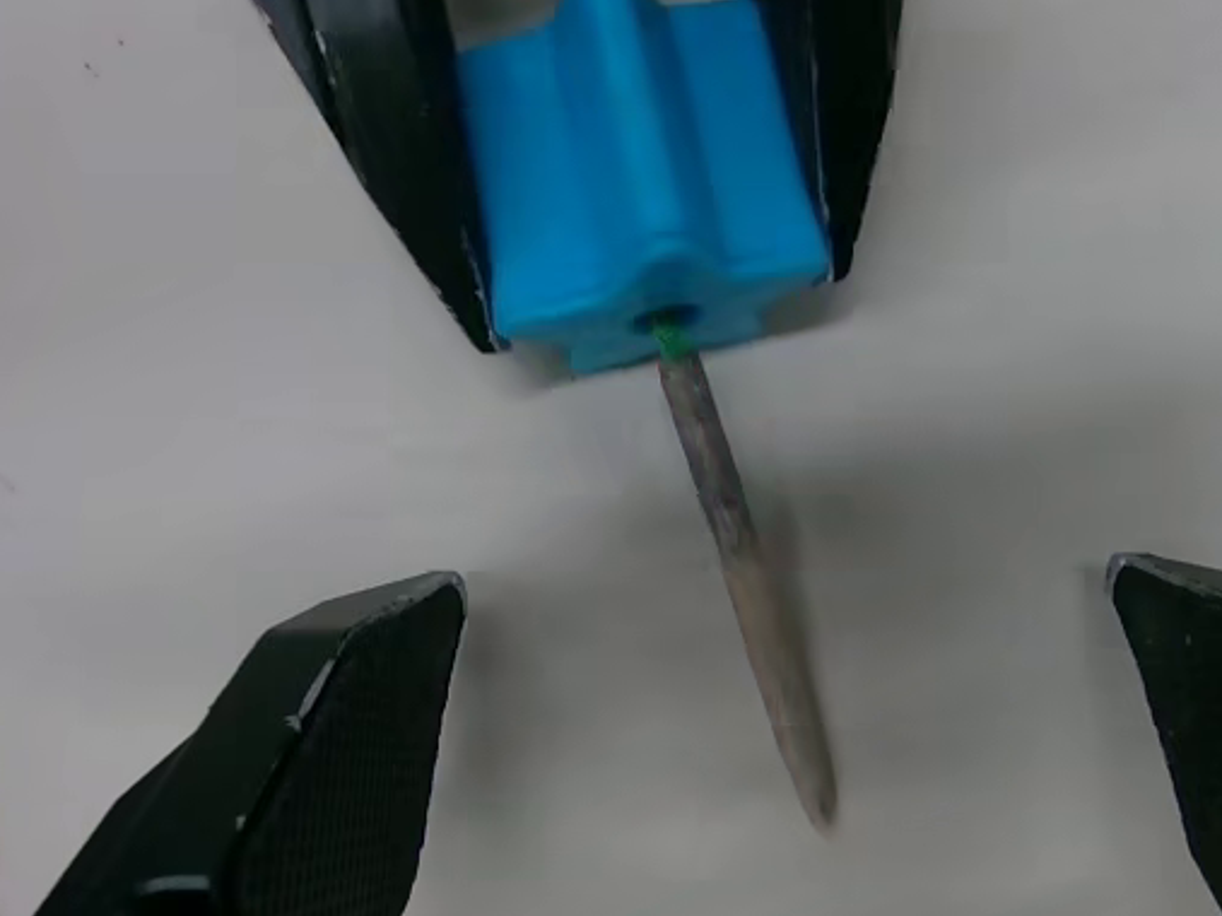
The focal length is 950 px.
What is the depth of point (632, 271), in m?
0.085
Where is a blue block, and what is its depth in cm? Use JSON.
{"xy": [642, 189], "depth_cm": 8.3}
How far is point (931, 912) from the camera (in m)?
0.104
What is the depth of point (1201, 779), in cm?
8.4
